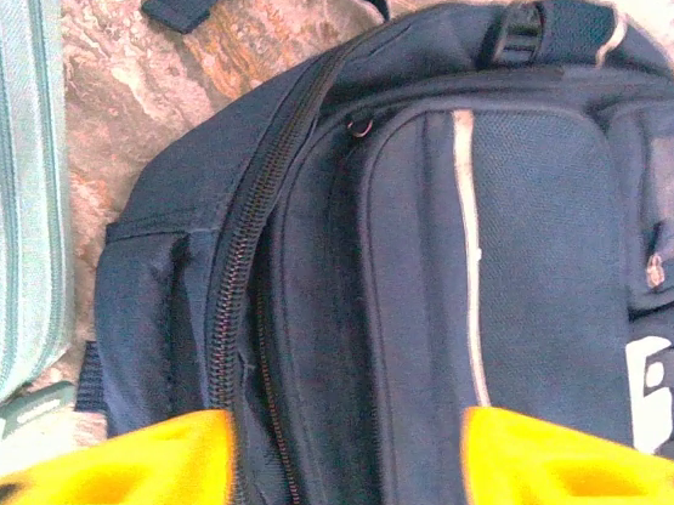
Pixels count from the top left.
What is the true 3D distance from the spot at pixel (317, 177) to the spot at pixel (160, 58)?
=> 8.8 cm
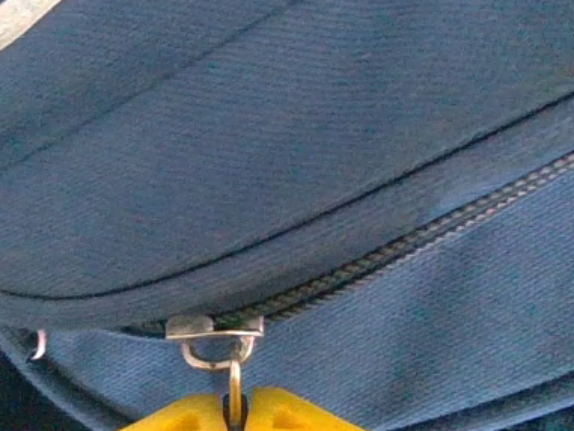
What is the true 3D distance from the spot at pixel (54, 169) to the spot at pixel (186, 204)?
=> 2.5 cm
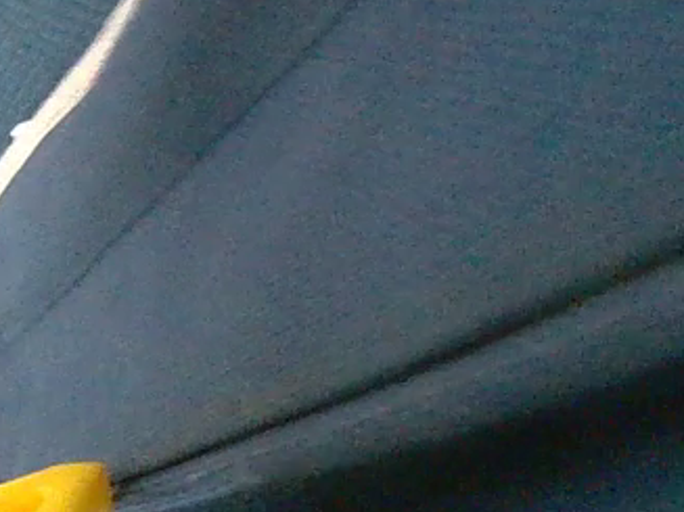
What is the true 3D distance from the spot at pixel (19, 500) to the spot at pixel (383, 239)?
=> 4.9 cm
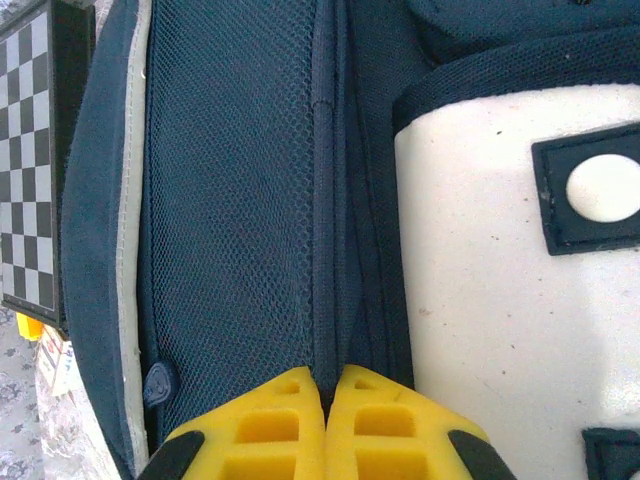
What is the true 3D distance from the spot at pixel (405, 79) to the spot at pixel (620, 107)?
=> 5.3 cm
